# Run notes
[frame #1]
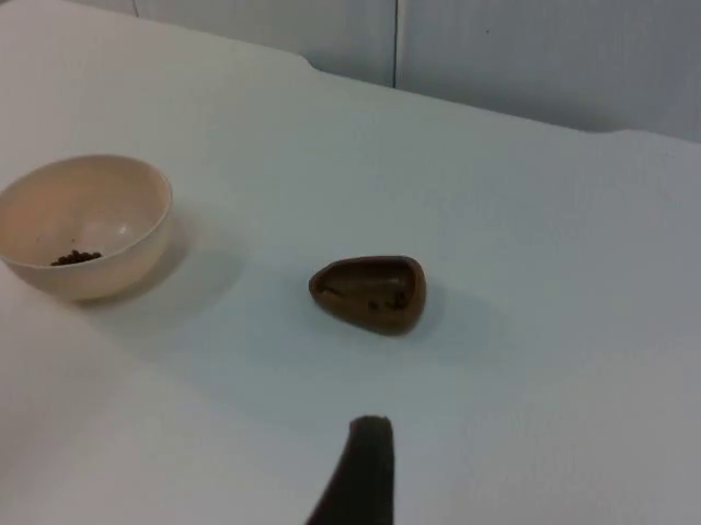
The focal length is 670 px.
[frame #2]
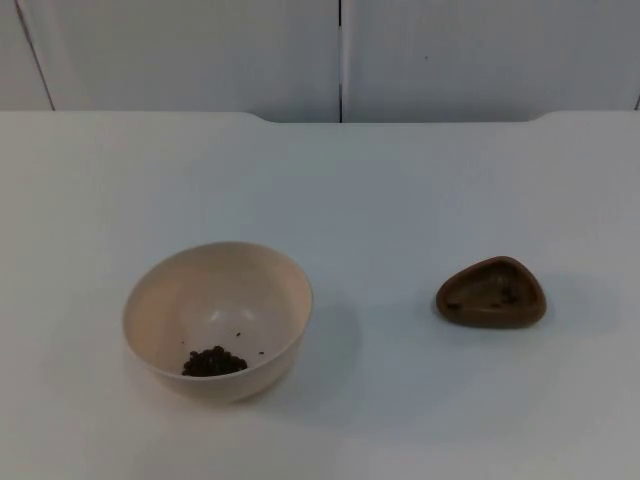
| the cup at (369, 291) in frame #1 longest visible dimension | 9cm |
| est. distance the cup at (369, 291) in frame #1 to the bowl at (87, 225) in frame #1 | 27cm |
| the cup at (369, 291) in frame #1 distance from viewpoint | 55cm |
